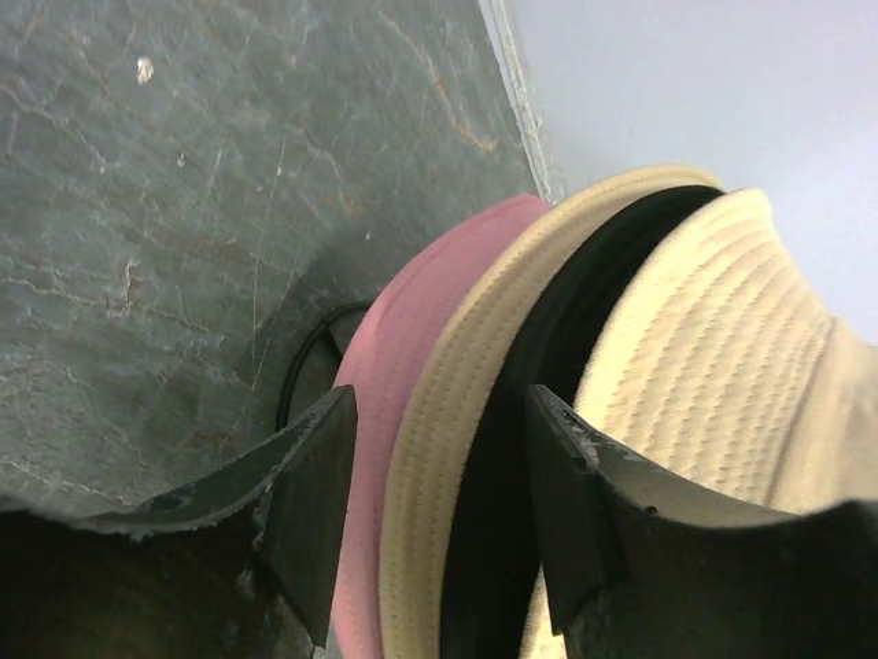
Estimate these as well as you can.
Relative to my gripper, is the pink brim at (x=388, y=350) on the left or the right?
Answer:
Left.
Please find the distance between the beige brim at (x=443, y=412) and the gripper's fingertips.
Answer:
0.7 centimeters.
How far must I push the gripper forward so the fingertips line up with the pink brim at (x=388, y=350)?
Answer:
3.3 centimeters.
